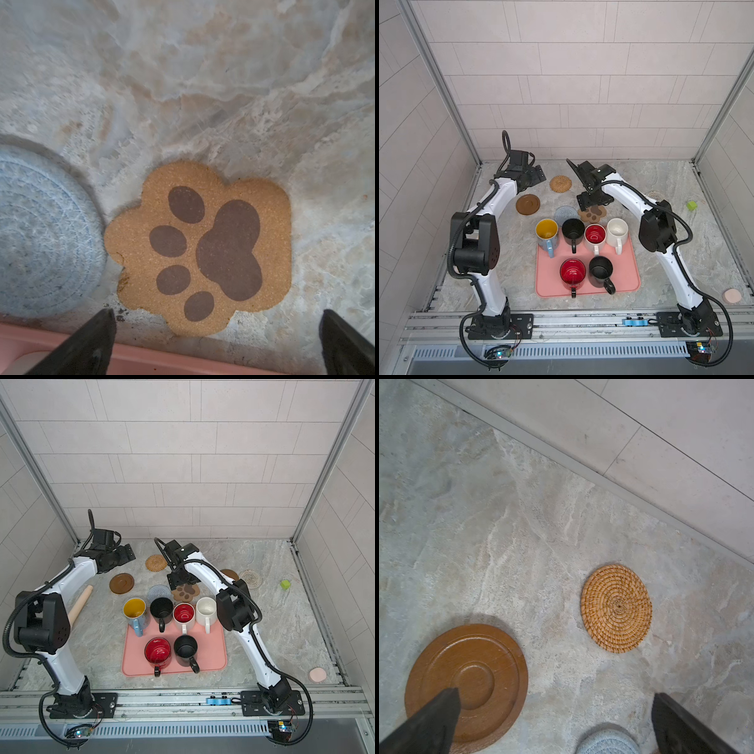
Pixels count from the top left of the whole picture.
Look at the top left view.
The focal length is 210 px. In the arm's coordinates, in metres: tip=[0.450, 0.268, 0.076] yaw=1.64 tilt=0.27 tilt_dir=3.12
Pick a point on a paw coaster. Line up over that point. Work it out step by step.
Paw coaster: at (202, 247)
Going straight down, the gripper lands at: (208, 267)
Offset right in the picture ≈ -0.003 m
Offset up in the picture ≈ 0.013 m
Picture right, in the arm's axes = (cos(yaw), sin(yaw)) = (cos(1.64), sin(1.64)) = (-0.069, 0.998)
Picture up, in the arm's axes = (-sin(yaw), cos(yaw)) = (-0.998, -0.069)
Move = offset right · picture right + offset up · picture up = -0.003 · (-0.069, 0.998) + 0.013 · (-0.998, -0.069) = (-0.013, -0.004) m
Goal = tip + move = (0.450, 0.268) + (-0.013, -0.004) = (0.437, 0.264) m
Distance to move = √((-0.013)² + (-0.004)²) = 0.014 m
Lined up to begin with (within 0.02 m)? 0.014 < 0.02, so yes
